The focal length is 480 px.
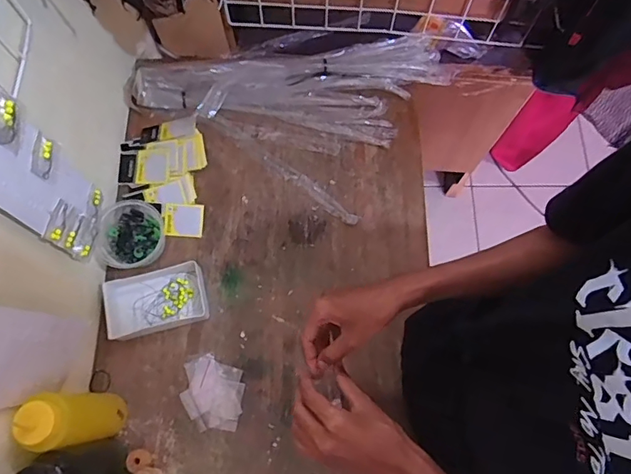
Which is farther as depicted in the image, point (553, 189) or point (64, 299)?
point (553, 189)

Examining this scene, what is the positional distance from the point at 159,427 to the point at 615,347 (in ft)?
1.893

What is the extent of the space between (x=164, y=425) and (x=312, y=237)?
34.0cm

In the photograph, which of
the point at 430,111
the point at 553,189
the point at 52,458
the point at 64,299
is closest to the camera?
the point at 52,458

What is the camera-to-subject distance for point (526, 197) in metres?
1.527

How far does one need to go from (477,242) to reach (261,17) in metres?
0.937

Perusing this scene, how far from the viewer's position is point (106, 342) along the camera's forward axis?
2.273 feet

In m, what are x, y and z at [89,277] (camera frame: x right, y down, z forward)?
(-0.319, 0.057, 0.680)

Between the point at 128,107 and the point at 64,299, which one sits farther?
the point at 128,107

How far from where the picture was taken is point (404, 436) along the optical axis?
0.488 m

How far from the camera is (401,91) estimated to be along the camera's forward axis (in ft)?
2.622

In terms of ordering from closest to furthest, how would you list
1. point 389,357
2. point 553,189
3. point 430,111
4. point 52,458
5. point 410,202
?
point 52,458, point 389,357, point 410,202, point 430,111, point 553,189

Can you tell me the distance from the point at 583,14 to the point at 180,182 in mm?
700

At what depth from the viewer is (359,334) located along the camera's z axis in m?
0.500

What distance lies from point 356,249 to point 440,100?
474 mm

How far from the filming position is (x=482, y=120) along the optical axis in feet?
3.651

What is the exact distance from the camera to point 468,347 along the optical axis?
533mm

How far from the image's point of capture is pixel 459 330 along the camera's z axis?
1.747 ft

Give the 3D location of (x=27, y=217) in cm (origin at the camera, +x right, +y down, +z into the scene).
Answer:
(-30.5, -2.0, 50.9)

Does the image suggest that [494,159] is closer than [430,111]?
No

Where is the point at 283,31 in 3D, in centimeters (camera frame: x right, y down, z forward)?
(-6.1, -38.8, 90.9)

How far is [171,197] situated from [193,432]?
34.5 centimetres

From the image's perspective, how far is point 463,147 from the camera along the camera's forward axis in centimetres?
122.2
